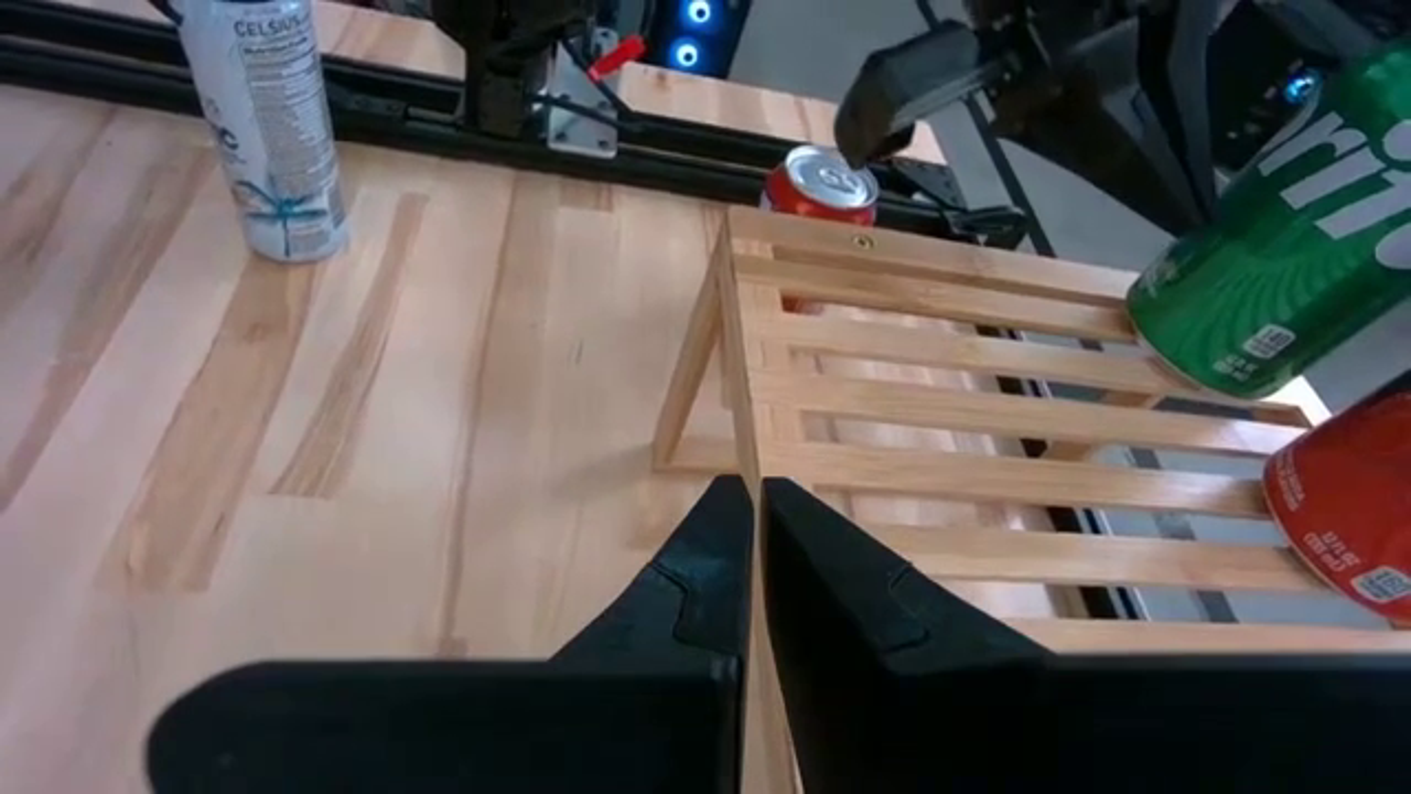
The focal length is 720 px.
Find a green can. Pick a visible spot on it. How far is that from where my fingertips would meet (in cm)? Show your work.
Where the fingertips would meet: at (771, 512), depth: about 10.9 cm
Green can: at (1282, 279), depth: about 23.2 cm
Ahead = object depth - fingertip depth = 23.2 - 10.9 = 12.3 cm
Right of the fingertips: about 18.0 cm
Down from the fingertips: about -5.5 cm
Distance = sqrt(ahead^2 + right^2 + down^2) = sqrt(12.3^2 + 18.0^2 + (-5.5)^2) = 22.5 cm
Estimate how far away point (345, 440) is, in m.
0.365
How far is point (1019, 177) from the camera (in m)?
2.470
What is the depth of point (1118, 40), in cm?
22.5
